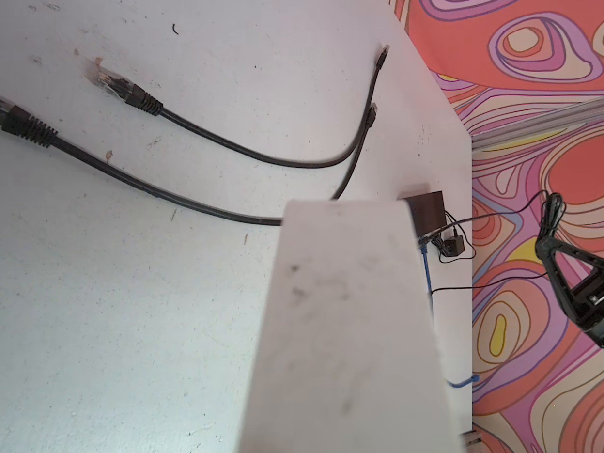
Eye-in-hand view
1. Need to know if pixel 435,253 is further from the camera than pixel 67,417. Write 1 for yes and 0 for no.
1
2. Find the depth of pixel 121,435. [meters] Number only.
0.237
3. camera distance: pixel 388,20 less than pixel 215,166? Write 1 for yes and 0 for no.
0
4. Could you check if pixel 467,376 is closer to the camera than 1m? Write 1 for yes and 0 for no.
1
